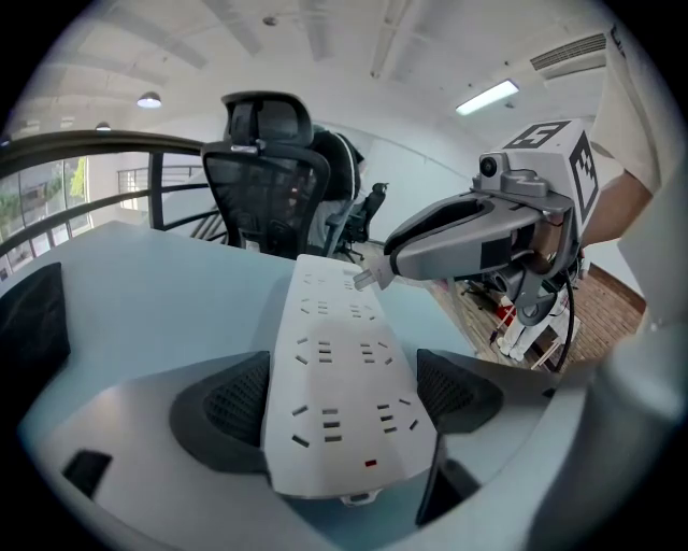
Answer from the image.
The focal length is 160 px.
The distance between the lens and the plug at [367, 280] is 12 cm.
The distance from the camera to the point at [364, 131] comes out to 256 cm.
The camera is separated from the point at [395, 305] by 22 cm.
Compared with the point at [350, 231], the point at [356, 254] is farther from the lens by 37 cm.
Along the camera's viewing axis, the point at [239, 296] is 16 cm out.
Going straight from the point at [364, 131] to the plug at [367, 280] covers 369 cm.
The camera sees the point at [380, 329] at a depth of 13 cm.
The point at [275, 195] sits 51 cm from the camera.
